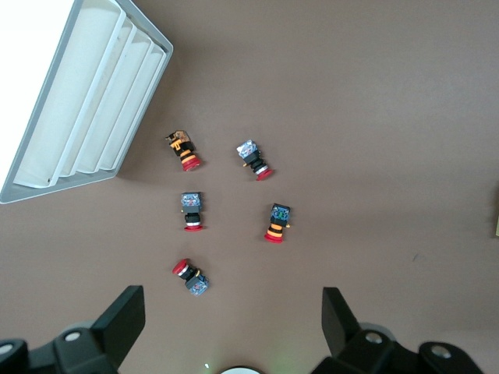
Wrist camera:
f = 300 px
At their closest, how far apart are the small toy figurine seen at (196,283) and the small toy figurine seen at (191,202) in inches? 2.7
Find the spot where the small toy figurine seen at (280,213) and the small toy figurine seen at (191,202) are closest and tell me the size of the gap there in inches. 5.1
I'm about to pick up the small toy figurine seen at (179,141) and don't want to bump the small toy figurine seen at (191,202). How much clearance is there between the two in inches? 1.7
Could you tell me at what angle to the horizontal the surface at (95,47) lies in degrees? 87
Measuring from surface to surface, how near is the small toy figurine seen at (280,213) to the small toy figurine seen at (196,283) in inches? 6.3
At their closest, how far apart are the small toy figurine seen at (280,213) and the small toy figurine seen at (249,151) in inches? 2.1
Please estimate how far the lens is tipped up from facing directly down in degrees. 9
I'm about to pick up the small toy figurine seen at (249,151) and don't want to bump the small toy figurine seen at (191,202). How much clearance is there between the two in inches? 4.1
